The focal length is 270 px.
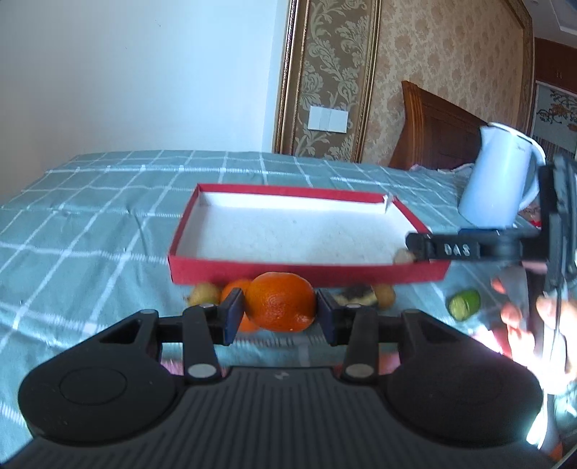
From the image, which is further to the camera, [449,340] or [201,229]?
[201,229]

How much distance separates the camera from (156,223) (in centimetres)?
33.8

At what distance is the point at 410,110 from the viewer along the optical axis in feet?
3.437

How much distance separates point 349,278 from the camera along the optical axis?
0.839 ft

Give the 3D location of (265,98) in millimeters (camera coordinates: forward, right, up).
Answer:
(911, -58, 475)

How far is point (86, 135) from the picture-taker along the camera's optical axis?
70.7 centimetres

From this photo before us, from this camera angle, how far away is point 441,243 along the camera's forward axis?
0.192 meters

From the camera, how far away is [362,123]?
1026 mm

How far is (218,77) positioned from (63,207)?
0.691m

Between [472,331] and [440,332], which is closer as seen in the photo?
[440,332]

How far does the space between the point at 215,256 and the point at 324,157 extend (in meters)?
0.840

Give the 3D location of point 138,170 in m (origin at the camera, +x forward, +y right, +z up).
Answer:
(0.515, -0.309, 0.125)

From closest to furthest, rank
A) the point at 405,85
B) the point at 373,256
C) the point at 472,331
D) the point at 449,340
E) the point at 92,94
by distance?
the point at 449,340, the point at 472,331, the point at 373,256, the point at 92,94, the point at 405,85

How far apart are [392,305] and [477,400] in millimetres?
225

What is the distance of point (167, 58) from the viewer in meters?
0.706

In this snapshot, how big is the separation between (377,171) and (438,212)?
24.7 cm

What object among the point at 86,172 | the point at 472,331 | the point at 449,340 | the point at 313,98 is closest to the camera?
the point at 449,340

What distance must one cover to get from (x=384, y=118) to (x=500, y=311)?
108.9 cm

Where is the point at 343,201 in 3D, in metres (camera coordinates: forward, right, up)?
(0.425, 0.100, 0.042)

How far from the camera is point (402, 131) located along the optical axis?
1.120 metres

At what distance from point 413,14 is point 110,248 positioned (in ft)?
4.952

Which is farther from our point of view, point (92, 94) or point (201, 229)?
point (92, 94)

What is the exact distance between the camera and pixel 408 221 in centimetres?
38.1
